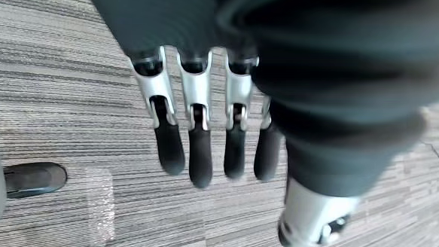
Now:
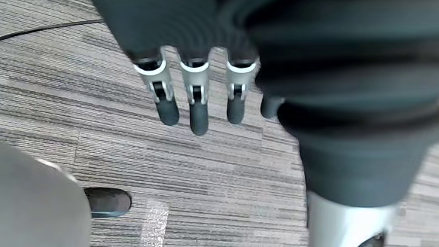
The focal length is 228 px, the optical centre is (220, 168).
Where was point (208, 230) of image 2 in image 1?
[159, 187]
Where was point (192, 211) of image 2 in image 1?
[138, 172]
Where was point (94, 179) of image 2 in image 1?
[15, 156]
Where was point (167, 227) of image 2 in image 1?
[115, 192]
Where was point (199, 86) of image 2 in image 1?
moved
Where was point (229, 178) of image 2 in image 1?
hidden
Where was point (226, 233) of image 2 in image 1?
[177, 187]
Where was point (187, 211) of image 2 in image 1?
[133, 173]
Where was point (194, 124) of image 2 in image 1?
moved
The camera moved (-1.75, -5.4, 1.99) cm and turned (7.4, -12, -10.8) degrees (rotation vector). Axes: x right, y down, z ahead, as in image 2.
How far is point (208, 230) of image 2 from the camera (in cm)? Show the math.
Match in image 1: (159, 187)
Lens distortion: small
Corrected for the turn = (159, 187) rotated by (-7.4, 12, 10.8) degrees = (202, 209)
Disparity in y = 209 - 230 = -21 px
Pixels from centre = 209 - 168 = 41 px
Depth = (focal length * move down - pixels from centre * move ahead) / disparity = (228 * (-5.4) - 41 * 1.99) / (-21) = (-1231.2 - 81.59) / (-21) = -1312.79 / (-21) = 62.5 cm
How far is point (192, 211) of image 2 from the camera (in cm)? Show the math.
Match in image 1: (138, 172)
Lens distortion: small
Corrected for the turn = (138, 172) rotated by (-7.4, 12, 10.8) degrees = (186, 190)
Disparity in y = 190 - 211 = -21 px
Pixels from centre = 190 - 168 = 22 px
Depth = (focal length * move down - pixels from centre * move ahead) / disparity = (228 * (-5.4) - 22 * 1.99) / (-21) = (-1231.2 - 43.78) / (-21) = -1274.98 / (-21) = 60.7 cm
